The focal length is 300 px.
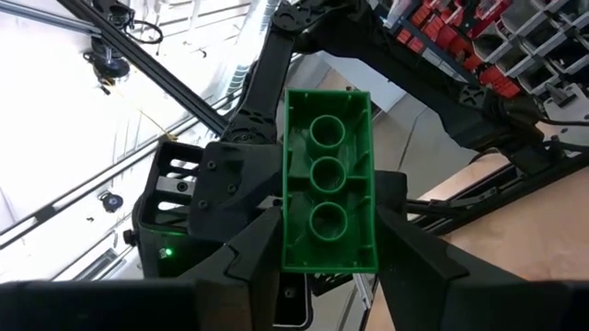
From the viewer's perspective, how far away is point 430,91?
40.0 cm

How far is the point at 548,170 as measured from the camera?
408mm

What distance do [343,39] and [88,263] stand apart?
4.294m

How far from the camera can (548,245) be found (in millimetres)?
346

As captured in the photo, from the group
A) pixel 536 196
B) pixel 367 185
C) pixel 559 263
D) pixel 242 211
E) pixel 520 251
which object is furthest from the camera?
pixel 536 196

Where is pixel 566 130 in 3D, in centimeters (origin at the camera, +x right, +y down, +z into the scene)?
(37.5, -5.2, 40.8)

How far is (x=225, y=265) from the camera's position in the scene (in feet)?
0.208

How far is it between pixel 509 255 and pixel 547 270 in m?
0.055

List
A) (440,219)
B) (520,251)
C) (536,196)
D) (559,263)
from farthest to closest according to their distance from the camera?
(440,219) > (536,196) > (520,251) > (559,263)

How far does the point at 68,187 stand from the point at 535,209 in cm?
373.1

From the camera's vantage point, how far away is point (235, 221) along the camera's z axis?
150mm

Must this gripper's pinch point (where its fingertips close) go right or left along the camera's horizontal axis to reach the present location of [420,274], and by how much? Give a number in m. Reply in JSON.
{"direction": "right", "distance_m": 0.018}

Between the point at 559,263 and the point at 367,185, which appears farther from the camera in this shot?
the point at 559,263

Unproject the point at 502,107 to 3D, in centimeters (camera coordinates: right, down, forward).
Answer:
(26.5, -7.7, 37.8)

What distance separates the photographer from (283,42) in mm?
321

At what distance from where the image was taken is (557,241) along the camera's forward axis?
1.118 ft

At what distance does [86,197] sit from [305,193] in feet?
12.883

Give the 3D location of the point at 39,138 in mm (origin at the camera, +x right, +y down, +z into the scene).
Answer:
(-2149, -242, 2455)

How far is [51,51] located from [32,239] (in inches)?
76.40

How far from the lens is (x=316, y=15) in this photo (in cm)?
35.3

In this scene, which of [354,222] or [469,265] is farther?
[354,222]

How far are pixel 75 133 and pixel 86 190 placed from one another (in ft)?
2.396

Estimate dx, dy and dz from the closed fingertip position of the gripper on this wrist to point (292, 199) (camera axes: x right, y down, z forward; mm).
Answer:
(-12, -7, -1)

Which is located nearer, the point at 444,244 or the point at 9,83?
the point at 444,244

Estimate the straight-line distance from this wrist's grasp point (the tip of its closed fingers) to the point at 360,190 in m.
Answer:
0.016

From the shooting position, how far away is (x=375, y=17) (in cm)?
38.6

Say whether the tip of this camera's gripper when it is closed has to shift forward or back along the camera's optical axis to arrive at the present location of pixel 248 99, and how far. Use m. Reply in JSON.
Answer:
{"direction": "forward", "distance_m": 0.171}
